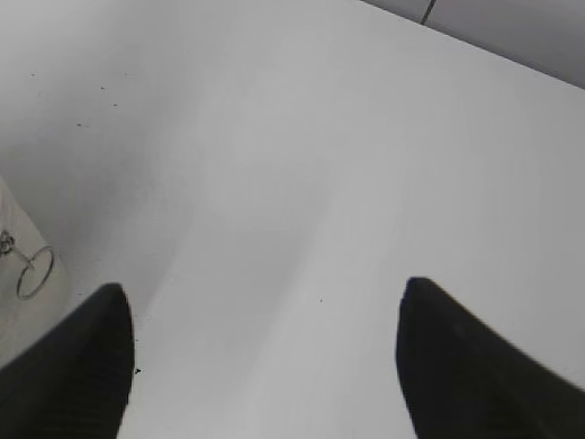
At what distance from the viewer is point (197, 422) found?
334mm

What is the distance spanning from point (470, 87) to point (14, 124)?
0.35m

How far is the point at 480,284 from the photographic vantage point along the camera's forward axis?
1.285ft

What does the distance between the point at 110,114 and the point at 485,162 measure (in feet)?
0.94

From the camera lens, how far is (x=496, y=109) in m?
0.45

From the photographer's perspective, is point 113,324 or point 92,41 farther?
point 92,41

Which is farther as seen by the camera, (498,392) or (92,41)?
(92,41)

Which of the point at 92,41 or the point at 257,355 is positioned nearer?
the point at 257,355

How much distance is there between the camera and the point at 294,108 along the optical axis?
429 millimetres

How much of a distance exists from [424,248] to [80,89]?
0.920 ft

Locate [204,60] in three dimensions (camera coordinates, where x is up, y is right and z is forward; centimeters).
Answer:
(12.7, -7.0, 43.6)

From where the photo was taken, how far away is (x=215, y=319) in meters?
0.36

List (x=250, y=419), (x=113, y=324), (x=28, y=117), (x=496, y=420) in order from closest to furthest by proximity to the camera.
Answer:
(x=496, y=420), (x=113, y=324), (x=250, y=419), (x=28, y=117)

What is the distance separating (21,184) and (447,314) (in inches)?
13.97

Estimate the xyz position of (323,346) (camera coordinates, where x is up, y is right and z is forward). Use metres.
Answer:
(-0.082, 0.020, 0.361)

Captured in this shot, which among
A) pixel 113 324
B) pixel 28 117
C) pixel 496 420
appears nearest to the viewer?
pixel 496 420

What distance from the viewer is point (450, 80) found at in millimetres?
457

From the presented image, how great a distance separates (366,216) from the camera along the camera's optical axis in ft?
1.31

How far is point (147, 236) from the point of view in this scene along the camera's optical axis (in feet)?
1.23

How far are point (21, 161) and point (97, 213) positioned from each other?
6.8cm

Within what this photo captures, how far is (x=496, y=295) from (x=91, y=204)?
0.29 metres

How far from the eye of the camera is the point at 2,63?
1.354ft

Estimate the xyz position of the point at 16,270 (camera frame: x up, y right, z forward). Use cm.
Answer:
(-2.5, -13.4, 26.5)
